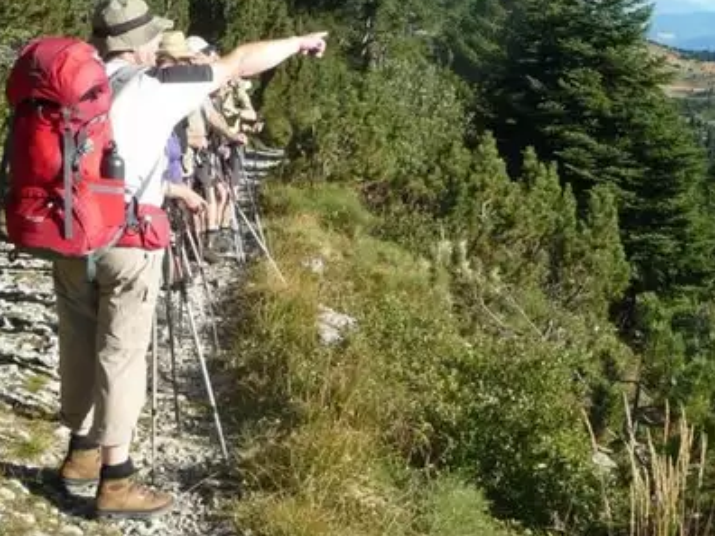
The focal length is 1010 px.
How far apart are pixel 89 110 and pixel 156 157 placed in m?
0.43

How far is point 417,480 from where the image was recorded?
516 cm

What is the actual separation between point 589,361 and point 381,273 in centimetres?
273

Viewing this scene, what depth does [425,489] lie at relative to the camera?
5017mm

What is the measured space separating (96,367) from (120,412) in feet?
0.79

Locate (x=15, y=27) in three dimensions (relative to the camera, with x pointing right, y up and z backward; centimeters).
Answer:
(-464, 328, -1386)

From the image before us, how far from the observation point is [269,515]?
4.37 m

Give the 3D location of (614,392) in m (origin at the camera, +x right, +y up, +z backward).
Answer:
(1.70, -0.82, -6.61)

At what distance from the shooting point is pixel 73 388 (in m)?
4.62

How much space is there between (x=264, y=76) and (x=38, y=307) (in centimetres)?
1326

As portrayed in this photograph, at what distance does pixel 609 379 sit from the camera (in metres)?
7.50

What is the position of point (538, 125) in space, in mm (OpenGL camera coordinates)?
(5388, 4233, -29395)

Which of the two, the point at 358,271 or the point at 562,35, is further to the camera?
the point at 562,35

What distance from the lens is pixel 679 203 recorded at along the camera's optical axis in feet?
97.6

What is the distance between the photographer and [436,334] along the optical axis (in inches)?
299

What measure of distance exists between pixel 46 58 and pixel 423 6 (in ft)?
119

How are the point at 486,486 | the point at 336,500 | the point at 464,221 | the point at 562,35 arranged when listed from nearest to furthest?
the point at 336,500, the point at 486,486, the point at 464,221, the point at 562,35

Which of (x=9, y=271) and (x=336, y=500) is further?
(x=9, y=271)

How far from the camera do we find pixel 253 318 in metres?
7.60

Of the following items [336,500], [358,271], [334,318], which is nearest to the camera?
[336,500]

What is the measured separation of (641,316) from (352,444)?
3.31m

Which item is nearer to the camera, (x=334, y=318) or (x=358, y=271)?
(x=334, y=318)

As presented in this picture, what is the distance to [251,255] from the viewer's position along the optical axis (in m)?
10.2
